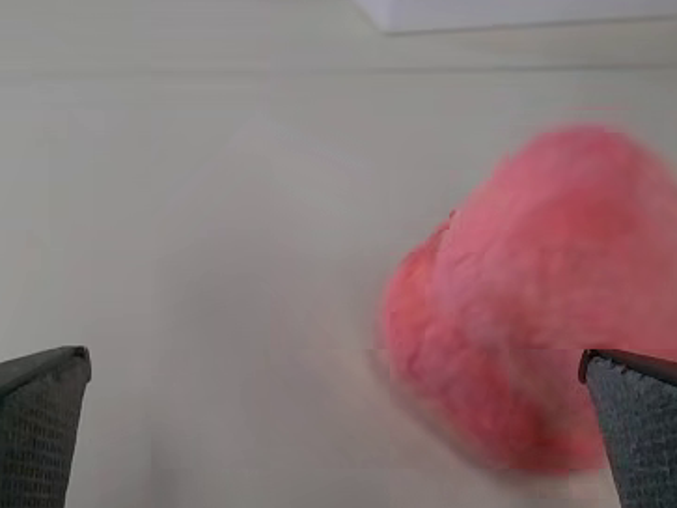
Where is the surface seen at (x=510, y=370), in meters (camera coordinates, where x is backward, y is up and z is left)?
(-0.137, -0.021, -0.031)

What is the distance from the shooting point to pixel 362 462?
14.9 cm

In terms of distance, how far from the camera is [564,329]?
5.19 inches

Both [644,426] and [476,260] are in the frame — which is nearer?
[644,426]

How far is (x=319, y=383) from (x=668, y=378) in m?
0.089

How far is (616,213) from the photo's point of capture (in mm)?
133

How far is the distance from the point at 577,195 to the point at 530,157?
0.013 m

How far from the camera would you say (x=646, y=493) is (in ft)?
0.293

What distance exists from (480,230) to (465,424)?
0.126ft

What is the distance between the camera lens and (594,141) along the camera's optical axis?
0.144 m

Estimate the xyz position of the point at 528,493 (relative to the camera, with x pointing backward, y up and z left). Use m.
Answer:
(-0.148, -0.048, -0.038)

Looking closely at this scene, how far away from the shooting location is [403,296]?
149 millimetres

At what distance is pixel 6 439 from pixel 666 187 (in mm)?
121

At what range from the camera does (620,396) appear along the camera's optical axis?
97mm

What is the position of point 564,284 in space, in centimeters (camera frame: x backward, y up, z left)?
(-13.1, -0.6, -3.9)

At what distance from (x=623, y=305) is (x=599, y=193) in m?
0.020

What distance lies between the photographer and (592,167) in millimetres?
139

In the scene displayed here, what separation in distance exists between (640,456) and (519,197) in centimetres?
5.9

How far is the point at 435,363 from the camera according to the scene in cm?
14.4
